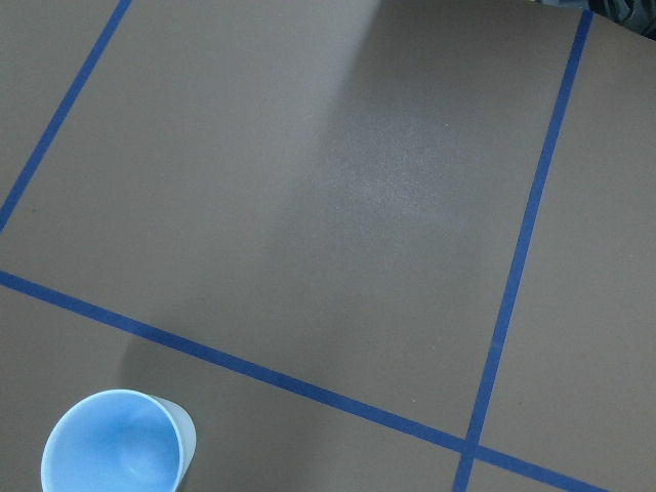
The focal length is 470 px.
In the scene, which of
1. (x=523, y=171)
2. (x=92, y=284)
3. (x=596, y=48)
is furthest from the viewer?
(x=596, y=48)

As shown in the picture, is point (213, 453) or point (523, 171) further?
point (523, 171)

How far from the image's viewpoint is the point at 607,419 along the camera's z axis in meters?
0.36

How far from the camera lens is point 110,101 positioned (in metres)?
0.40

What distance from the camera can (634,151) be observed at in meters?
0.41

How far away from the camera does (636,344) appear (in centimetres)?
37.5

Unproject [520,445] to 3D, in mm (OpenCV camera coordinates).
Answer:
(144, 151, 354)

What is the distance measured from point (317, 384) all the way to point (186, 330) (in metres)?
0.11

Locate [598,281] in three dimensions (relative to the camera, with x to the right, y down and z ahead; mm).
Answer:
(220, 30, 386)

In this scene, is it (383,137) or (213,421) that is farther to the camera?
(383,137)

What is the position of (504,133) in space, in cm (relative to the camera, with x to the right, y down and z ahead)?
(15.4, -9.7, 41.3)

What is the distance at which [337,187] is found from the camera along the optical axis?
393 millimetres

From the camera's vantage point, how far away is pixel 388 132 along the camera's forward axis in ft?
1.34

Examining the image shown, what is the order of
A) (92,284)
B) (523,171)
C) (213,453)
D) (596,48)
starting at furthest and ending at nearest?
(596,48), (523,171), (92,284), (213,453)

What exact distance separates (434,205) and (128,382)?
275mm

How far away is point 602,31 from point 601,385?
0.32 metres

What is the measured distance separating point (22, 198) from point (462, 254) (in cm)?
35.7

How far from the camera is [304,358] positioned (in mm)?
360

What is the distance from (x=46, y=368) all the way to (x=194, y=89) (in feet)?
0.82

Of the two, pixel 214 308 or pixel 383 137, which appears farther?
pixel 383 137

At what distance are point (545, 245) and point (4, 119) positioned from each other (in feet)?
1.51

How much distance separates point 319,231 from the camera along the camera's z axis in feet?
1.26

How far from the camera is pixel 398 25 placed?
43.3 centimetres
